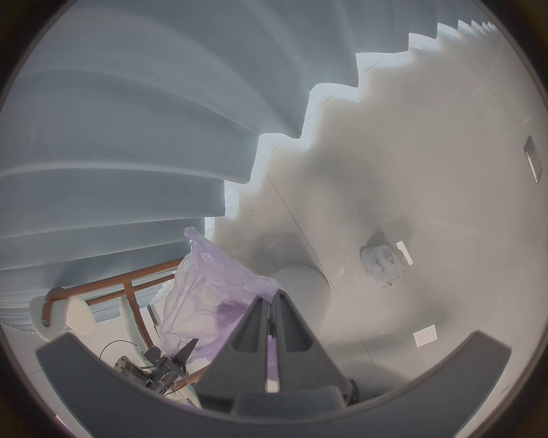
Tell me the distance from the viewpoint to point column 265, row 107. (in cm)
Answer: Point column 265, row 107 sits about 23.9 cm away.
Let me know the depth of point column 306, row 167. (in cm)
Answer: 37.7 cm.
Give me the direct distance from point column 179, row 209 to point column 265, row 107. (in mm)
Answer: About 346 mm, straight-line.
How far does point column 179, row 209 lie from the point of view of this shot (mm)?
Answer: Approximately 383 mm.
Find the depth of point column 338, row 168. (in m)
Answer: About 0.333 m from the camera.
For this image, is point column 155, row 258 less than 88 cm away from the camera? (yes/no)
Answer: yes
